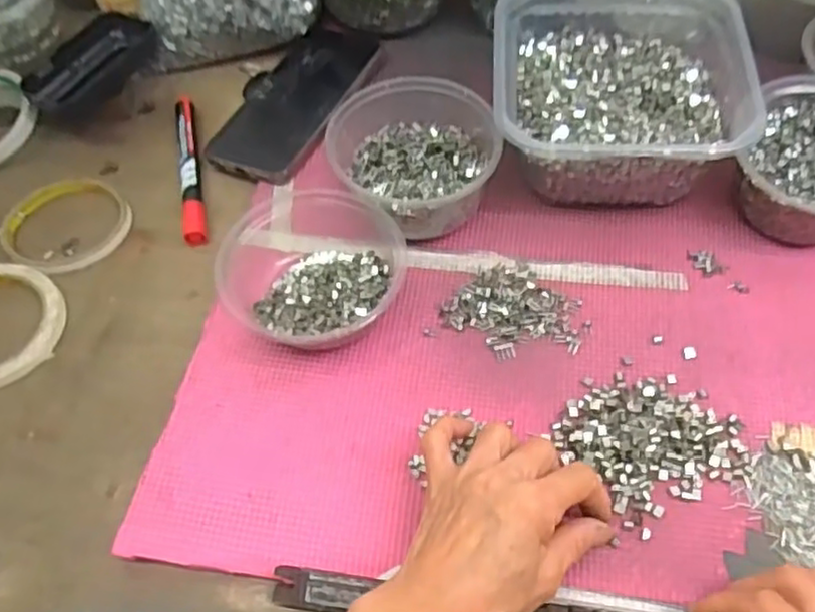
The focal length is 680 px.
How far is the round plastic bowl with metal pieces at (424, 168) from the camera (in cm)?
47.8
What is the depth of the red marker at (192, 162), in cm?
51.8
